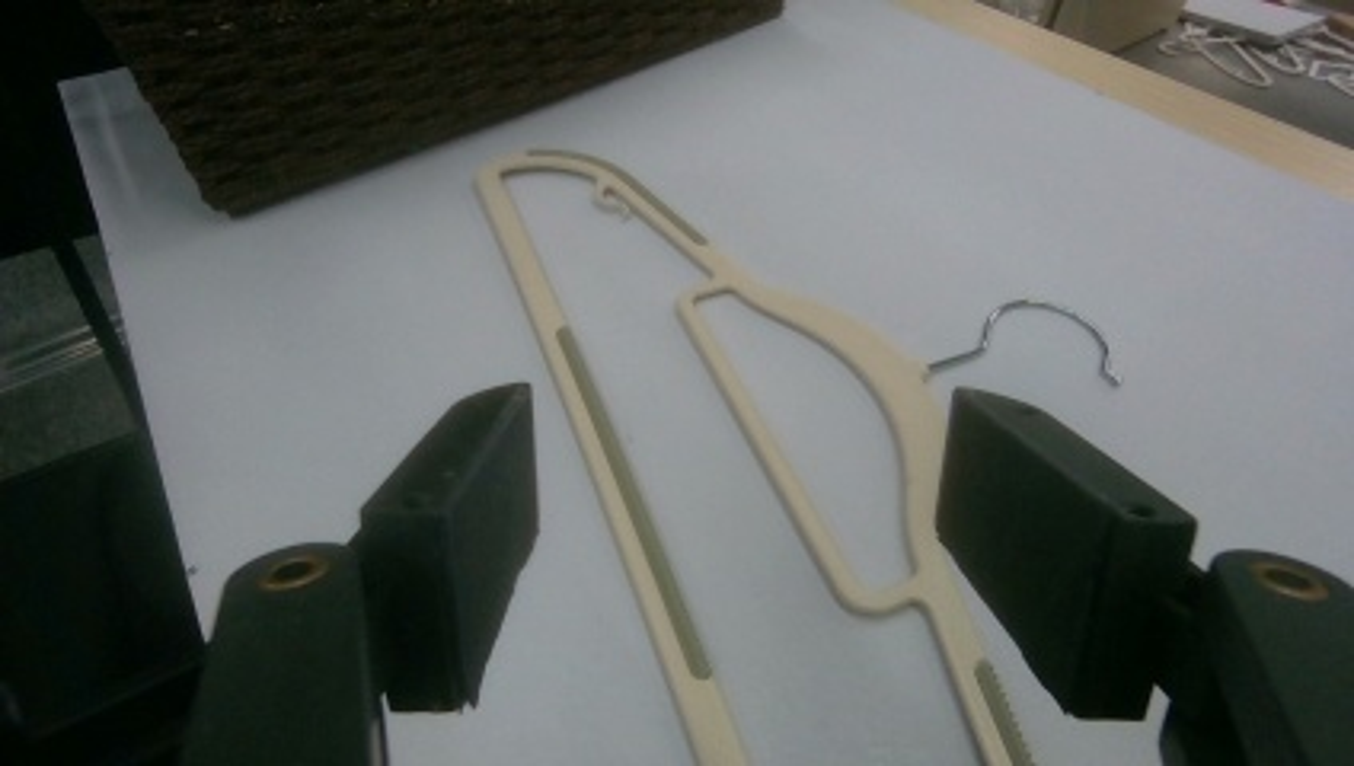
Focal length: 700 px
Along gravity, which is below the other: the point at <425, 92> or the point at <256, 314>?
The point at <256, 314> is lower.
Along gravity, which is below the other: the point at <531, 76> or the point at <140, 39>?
The point at <531, 76> is lower.
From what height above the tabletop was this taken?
The camera is at 20.5 centimeters.
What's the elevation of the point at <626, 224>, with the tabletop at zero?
It's 0.0 centimeters up.
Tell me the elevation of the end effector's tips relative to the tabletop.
The tips are 11.2 centimeters up.
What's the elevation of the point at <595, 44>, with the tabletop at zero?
It's 2.5 centimeters up.
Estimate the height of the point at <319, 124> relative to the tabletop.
It's 3.3 centimeters up.
